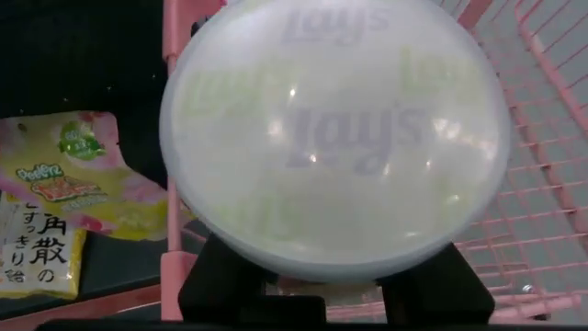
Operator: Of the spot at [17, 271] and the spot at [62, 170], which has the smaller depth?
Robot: the spot at [62, 170]
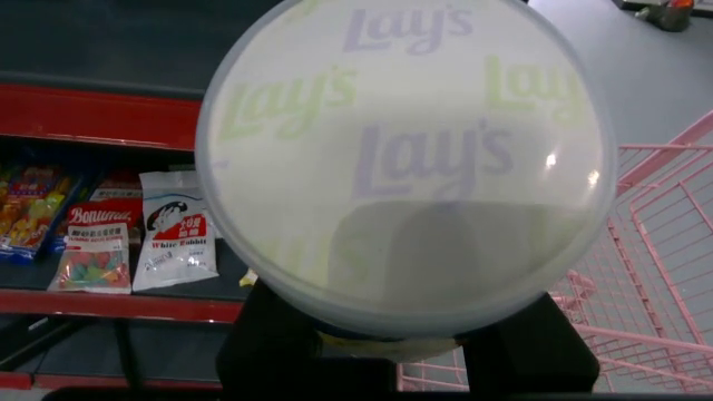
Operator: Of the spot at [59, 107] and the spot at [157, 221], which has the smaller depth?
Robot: the spot at [59, 107]
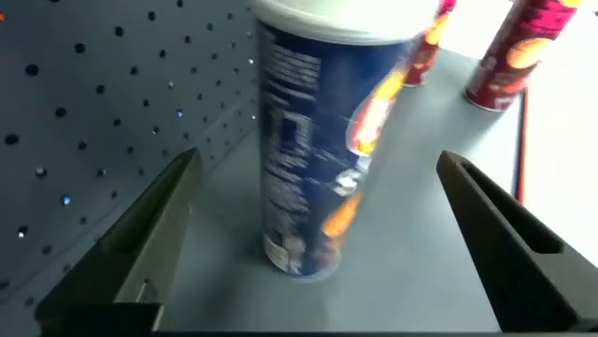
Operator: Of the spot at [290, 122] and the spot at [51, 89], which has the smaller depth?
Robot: the spot at [290, 122]
